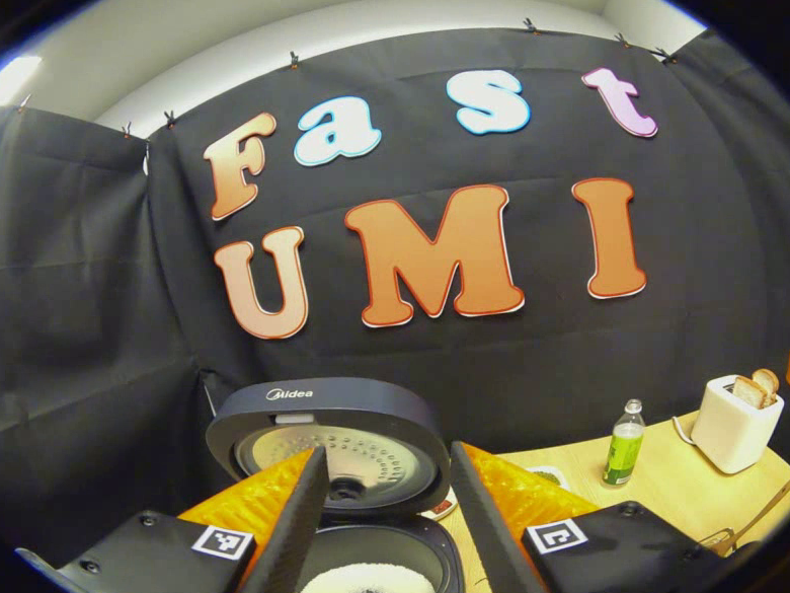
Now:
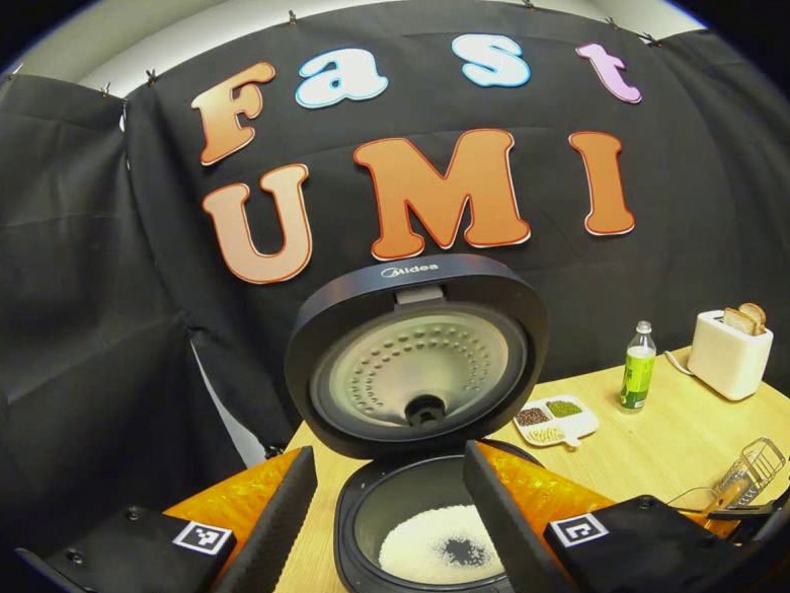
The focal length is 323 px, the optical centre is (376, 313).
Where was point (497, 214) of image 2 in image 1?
[489, 281]
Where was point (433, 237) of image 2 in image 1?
[422, 306]
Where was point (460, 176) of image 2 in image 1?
[450, 241]
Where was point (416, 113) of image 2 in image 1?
[409, 169]
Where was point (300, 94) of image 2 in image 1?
[298, 150]
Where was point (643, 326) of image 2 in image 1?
[633, 405]
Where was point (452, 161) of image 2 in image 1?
[442, 224]
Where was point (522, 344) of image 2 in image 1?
[419, 457]
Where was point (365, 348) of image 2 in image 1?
[272, 445]
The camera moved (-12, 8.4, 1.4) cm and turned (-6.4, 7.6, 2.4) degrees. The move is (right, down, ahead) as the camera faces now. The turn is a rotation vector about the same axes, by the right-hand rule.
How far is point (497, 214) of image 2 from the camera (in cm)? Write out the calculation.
Same point in image 1: (489, 281)
Lens distortion: too large to triangulate
Estimated depth ≈ 63.6 cm
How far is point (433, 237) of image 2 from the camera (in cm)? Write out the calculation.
Same point in image 1: (422, 306)
Lens distortion: too large to triangulate
Estimated depth ≈ 67.5 cm
